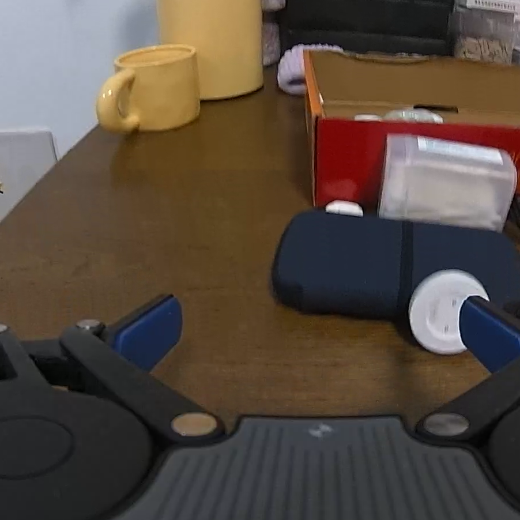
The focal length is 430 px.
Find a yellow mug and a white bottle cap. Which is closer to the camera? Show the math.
Yellow mug: pixel (153, 92), depth ≈ 40.7 cm
White bottle cap: pixel (437, 300), depth ≈ 19.3 cm
Comparison: 19.3 < 40.7
Answer: white bottle cap
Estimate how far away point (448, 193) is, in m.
0.253
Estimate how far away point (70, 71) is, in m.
0.756
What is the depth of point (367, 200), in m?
0.308
